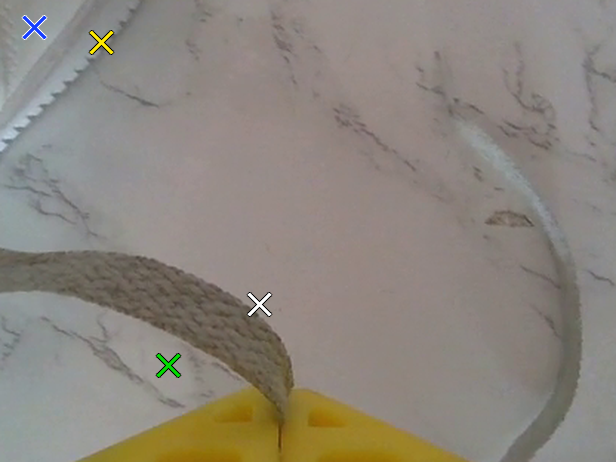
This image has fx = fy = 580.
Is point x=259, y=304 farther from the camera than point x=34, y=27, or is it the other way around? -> Point x=259, y=304
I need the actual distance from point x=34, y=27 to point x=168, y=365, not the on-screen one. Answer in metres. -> Approx. 0.097 meters
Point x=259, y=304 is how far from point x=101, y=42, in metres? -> Approx. 0.090 meters
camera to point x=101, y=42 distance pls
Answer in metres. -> Approx. 0.166 meters
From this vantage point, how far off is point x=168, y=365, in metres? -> Approx. 0.168 meters
